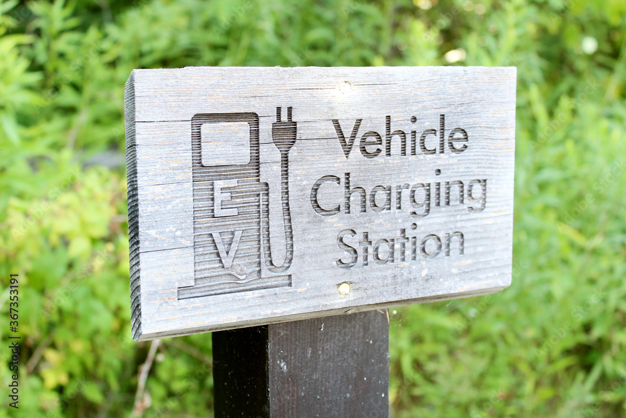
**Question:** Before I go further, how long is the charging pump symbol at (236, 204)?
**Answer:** about 13.7 centimetres

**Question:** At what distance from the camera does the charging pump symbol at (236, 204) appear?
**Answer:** about 62.2 centimetres

